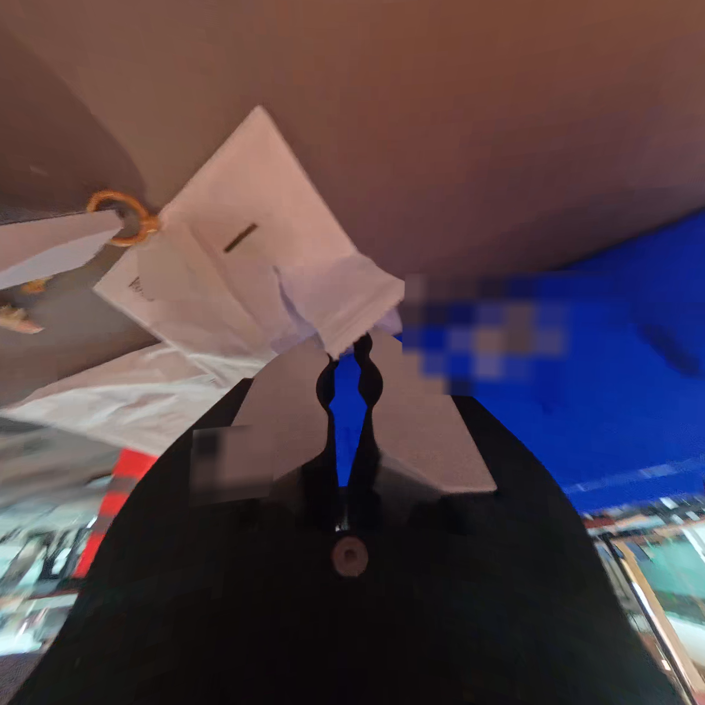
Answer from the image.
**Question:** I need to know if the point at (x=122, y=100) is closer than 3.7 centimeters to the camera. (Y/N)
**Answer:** N

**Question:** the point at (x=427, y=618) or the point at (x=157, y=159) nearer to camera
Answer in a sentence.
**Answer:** Of the point at (x=427, y=618) and the point at (x=157, y=159), the shallower in depth is the point at (x=427, y=618).

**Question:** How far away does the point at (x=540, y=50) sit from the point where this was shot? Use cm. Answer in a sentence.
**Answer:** From where the picture was taken, the point at (x=540, y=50) is about 9.4 centimeters away.

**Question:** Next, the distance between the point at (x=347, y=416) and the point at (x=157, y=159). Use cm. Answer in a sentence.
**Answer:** The real-world distance between the point at (x=347, y=416) and the point at (x=157, y=159) is approximately 13.1 centimeters.

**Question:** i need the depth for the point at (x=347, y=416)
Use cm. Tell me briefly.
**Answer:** The point at (x=347, y=416) sits 15.4 centimeters from the camera.

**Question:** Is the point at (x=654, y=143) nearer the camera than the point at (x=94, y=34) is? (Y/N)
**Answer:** N

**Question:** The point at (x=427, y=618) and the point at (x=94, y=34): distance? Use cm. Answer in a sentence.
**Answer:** The point at (x=427, y=618) and the point at (x=94, y=34) sit about 15.2 centimeters from each other.

